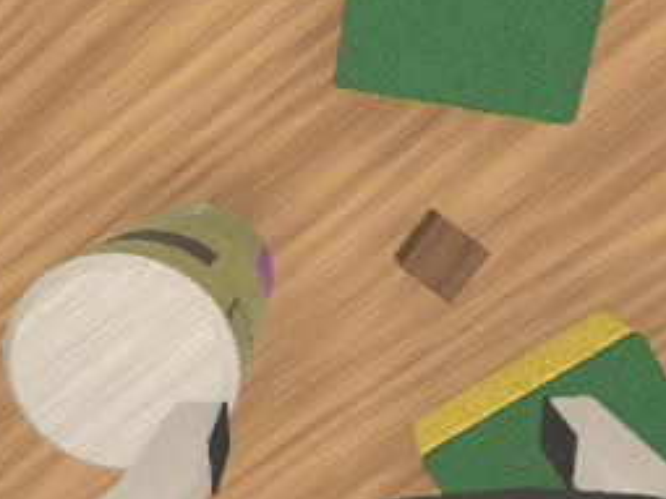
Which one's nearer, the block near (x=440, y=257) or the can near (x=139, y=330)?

the can

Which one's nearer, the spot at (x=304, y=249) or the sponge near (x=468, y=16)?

the sponge near (x=468, y=16)

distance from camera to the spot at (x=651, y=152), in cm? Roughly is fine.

28 centimetres

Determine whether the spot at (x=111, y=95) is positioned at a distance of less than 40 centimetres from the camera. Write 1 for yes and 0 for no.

1

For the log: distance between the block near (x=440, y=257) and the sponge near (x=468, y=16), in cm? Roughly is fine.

9 centimetres

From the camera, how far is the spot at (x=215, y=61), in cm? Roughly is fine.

27 centimetres

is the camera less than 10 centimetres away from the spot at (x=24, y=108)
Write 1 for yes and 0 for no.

0

